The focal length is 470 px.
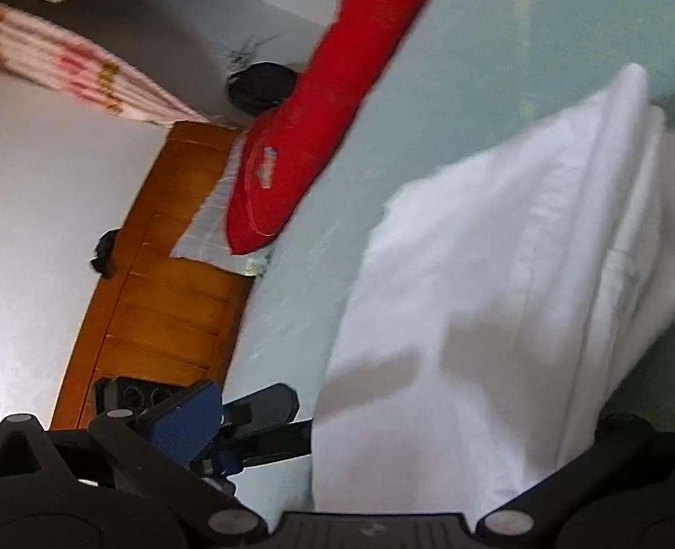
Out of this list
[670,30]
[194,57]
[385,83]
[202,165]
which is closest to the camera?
[670,30]

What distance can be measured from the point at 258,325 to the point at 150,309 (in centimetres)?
70.5

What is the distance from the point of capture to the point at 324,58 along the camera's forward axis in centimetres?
78.5

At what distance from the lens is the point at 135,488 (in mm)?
69

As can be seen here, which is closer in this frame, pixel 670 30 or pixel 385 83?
pixel 670 30

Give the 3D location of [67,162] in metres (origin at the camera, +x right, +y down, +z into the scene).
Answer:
(-1.154, -0.471, 1.705)

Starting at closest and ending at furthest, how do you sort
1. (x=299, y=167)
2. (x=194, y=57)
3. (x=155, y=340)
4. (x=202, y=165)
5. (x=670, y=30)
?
(x=670, y=30)
(x=299, y=167)
(x=155, y=340)
(x=202, y=165)
(x=194, y=57)

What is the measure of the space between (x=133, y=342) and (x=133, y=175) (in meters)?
0.71

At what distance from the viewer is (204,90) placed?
2.05m

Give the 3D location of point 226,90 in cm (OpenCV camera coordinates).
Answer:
(-54.1, -87.5, 207.3)

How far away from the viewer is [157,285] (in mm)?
1604

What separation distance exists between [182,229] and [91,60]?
0.88m

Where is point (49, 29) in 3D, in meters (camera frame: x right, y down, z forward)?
(-1.286, -1.063, 1.547)

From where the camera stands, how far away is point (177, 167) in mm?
1785

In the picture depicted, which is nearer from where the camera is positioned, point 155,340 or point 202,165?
point 155,340

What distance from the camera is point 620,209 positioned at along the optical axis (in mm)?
104

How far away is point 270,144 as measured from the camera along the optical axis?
1.16 meters

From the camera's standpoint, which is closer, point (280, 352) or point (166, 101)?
point (280, 352)

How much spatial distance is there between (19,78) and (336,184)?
1999 mm

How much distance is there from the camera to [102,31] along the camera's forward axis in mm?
1940

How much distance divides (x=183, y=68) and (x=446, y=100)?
2.09 meters

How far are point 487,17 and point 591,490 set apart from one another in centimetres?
35.5

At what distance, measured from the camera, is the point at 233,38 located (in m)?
2.21
